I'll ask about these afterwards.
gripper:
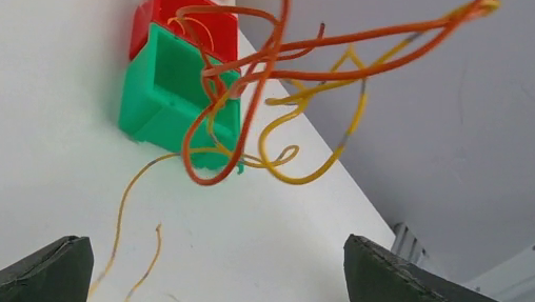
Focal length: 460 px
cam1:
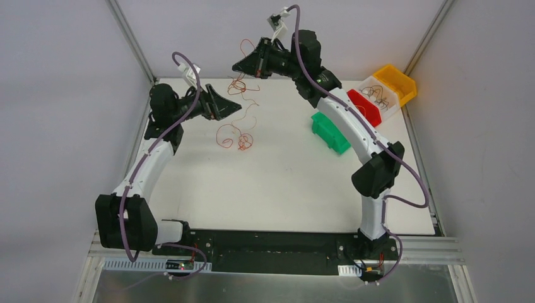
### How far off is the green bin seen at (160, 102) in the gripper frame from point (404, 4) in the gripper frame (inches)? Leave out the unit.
19.0

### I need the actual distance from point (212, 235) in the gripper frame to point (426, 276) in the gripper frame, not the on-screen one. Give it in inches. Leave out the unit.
18.0

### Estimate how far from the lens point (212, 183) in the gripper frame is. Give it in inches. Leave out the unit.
23.1

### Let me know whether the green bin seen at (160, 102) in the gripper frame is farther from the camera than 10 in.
yes

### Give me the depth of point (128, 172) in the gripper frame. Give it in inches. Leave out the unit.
19.9

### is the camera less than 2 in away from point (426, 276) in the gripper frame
no

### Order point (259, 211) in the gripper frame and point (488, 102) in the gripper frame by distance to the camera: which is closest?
point (259, 211) in the gripper frame

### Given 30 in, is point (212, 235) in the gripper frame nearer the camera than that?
yes

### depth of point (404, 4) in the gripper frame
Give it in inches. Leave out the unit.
30.9

